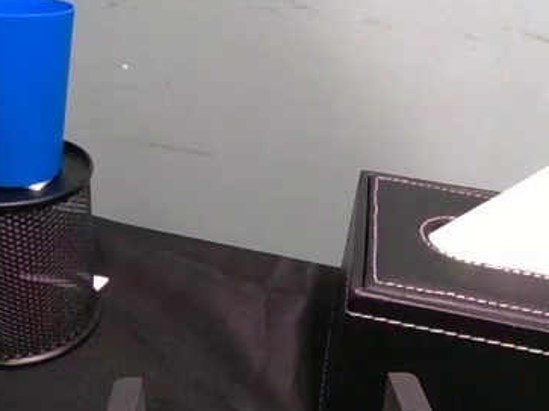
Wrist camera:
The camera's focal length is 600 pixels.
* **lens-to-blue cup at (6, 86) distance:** 246 millimeters.
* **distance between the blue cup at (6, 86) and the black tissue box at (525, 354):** 235 millimeters.
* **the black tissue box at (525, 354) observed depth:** 232 millimeters.
